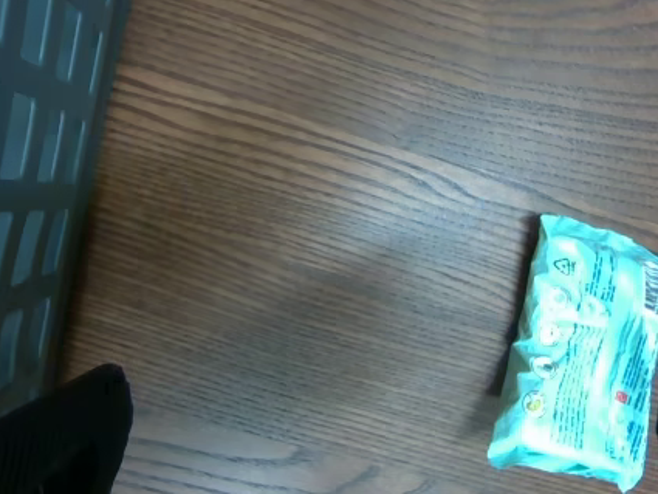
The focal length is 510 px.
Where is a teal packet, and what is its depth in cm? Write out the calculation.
Pixel: (604, 290)
Edge pixels: (518, 339), (654, 370)
Span in pixels = √((654 − 518)² + (370 − 339)²) = 139 px
Actual span ≈ 6.8 cm
Depth = focal length × actual span ÷ span in pixels = 510 × 6.8 ÷ 139 = 24.9 cm
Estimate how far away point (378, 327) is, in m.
0.265
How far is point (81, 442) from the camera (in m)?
0.079
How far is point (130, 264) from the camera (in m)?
0.253
